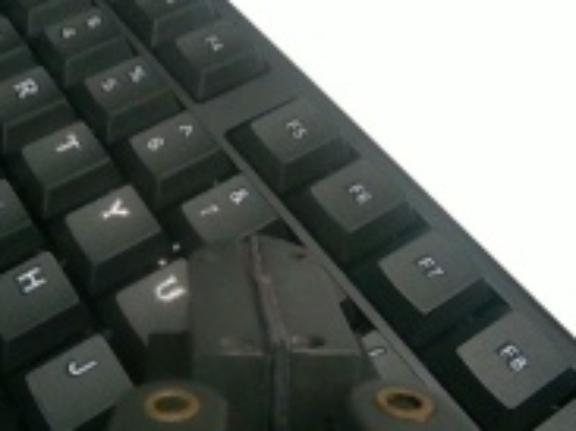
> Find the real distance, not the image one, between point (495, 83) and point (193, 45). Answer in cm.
8
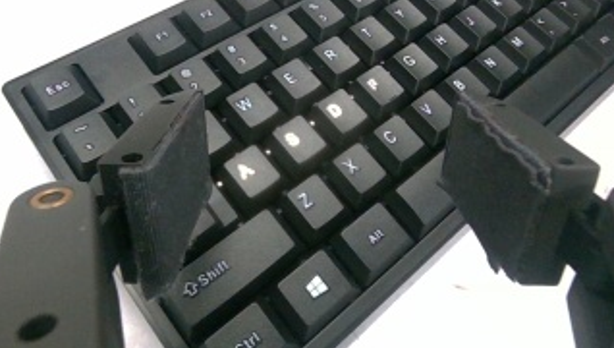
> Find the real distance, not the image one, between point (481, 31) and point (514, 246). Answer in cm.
12
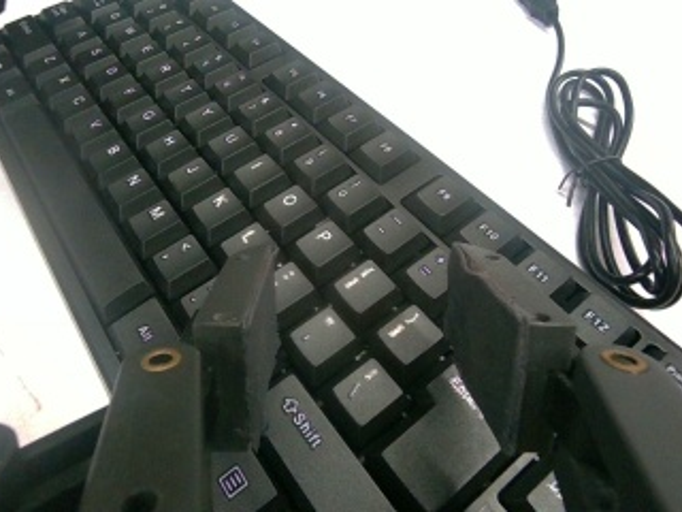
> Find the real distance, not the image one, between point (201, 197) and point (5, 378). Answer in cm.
8
